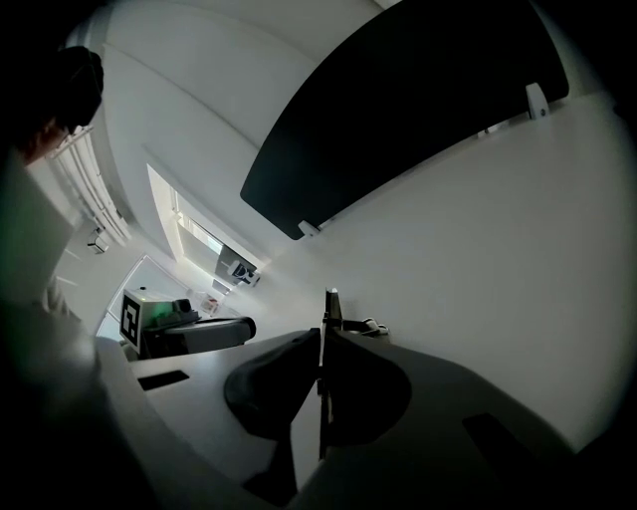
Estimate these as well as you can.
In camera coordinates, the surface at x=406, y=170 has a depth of 254 mm.
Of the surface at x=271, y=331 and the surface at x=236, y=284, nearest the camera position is the surface at x=271, y=331.
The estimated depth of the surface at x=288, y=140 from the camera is 273 mm.
